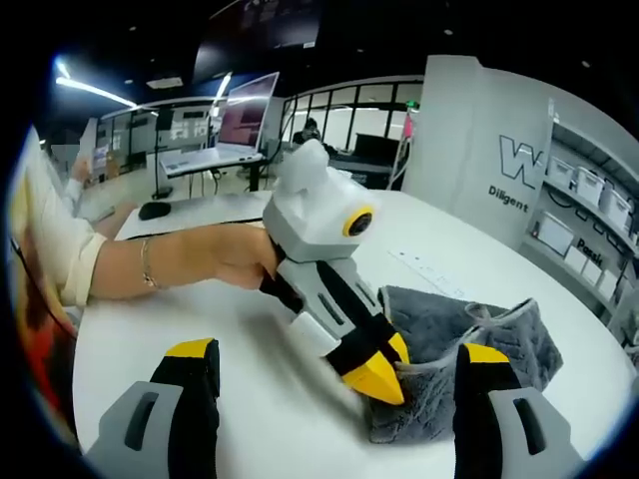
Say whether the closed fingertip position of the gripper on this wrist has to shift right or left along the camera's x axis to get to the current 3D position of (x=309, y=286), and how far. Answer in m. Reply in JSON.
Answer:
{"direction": "left", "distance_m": 0.027}

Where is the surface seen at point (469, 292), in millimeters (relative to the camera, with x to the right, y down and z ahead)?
(267, 86, 337)

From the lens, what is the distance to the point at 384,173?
2596 millimetres

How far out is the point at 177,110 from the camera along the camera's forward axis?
3.728 metres

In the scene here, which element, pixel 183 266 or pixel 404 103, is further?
pixel 404 103

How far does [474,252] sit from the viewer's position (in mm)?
521

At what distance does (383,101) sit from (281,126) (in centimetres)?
377.0

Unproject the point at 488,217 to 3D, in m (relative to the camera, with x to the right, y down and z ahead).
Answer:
(1.821, -0.364, 1.926)

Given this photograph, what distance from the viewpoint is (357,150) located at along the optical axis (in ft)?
11.714

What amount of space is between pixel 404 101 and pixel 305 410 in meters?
4.119

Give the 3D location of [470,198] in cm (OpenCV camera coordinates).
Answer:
(164.9, -59.7, 205.0)

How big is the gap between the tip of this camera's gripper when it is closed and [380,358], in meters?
0.032

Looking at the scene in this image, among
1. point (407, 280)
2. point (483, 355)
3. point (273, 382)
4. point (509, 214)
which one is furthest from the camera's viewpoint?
point (509, 214)

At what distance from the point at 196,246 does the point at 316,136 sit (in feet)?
10.505

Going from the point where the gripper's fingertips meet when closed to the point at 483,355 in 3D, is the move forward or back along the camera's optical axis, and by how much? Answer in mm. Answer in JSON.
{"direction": "back", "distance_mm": 55}

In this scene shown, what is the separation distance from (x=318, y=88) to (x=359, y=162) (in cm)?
351.6

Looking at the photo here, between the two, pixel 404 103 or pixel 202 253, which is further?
pixel 404 103

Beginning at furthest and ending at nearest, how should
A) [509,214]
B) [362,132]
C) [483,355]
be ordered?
[362,132]
[509,214]
[483,355]

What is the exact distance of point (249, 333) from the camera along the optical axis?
207mm

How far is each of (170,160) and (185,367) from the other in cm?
62.7

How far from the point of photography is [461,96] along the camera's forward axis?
5.516 feet

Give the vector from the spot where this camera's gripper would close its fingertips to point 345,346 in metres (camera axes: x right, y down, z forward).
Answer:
(-0.002, 0.009, 0.001)

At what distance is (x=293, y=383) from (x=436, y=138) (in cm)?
279.6

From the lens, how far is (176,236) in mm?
170

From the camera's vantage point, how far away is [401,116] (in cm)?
304.9

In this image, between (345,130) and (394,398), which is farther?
(345,130)

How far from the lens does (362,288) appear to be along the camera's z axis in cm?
18.7
